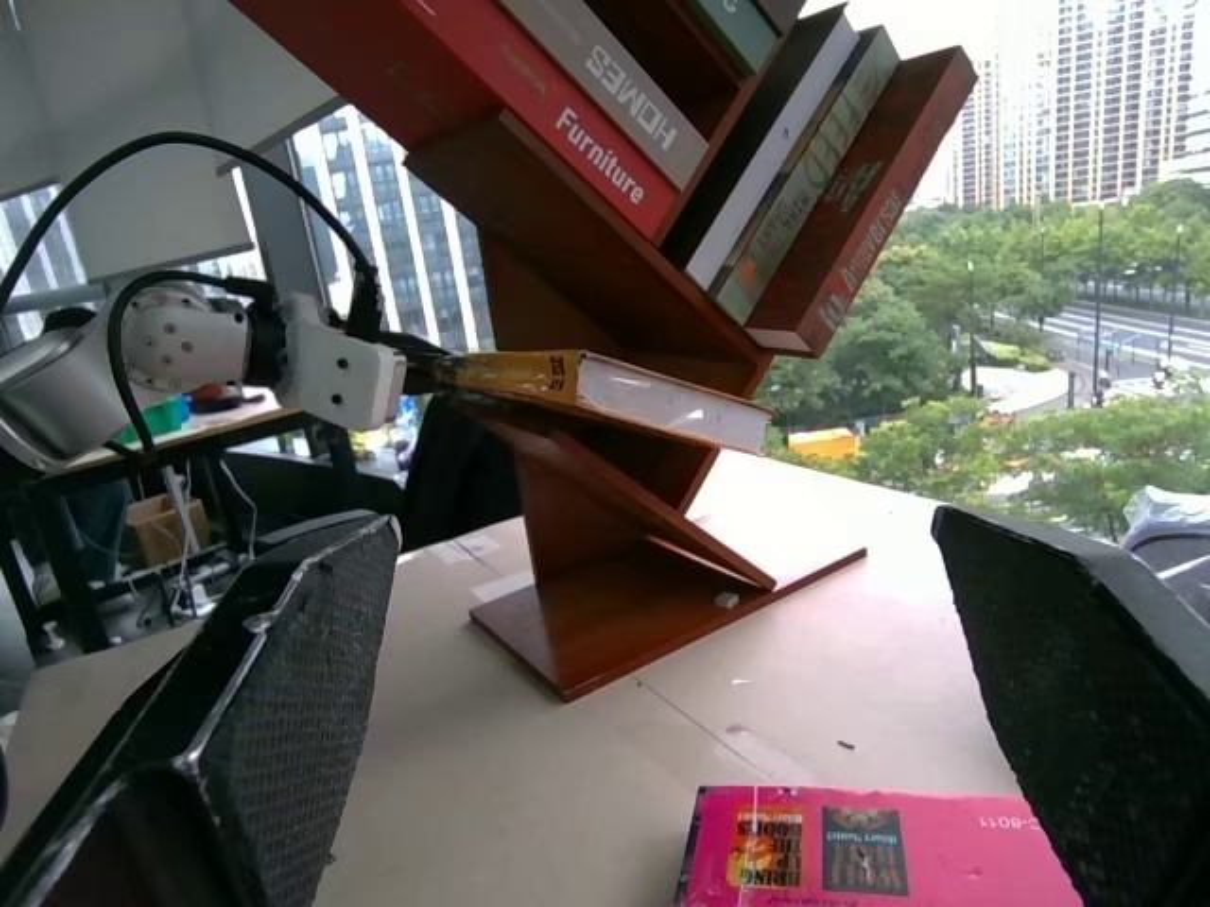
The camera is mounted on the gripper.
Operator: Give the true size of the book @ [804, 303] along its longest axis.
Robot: It measures roughly 22.0 cm.
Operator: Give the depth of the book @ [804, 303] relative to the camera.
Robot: I'd estimate 42.7 cm.
